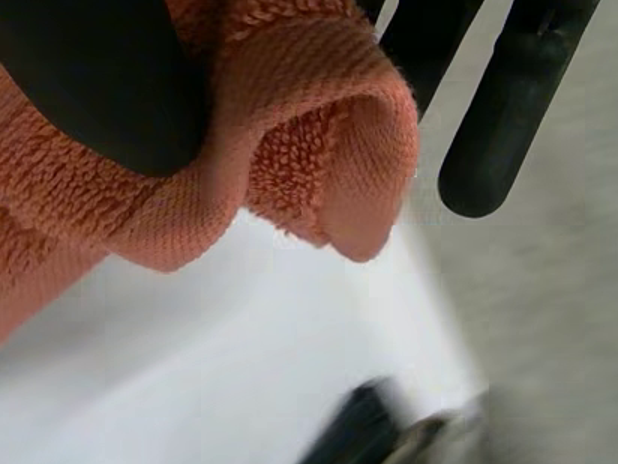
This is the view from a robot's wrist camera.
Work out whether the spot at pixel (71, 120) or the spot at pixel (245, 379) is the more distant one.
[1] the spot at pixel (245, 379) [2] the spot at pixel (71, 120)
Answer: [1] the spot at pixel (245, 379)
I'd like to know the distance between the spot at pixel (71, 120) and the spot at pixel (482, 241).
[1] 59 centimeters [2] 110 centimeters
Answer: [1] 59 centimeters
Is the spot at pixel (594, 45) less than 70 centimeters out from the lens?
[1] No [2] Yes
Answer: [2] Yes
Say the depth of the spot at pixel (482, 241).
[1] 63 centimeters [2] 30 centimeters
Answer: [1] 63 centimeters
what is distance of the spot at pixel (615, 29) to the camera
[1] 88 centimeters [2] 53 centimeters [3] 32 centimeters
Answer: [2] 53 centimeters
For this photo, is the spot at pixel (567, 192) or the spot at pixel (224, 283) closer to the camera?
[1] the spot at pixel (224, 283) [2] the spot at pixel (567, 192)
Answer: [1] the spot at pixel (224, 283)
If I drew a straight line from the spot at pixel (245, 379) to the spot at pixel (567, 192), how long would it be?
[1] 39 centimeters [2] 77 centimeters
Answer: [1] 39 centimeters
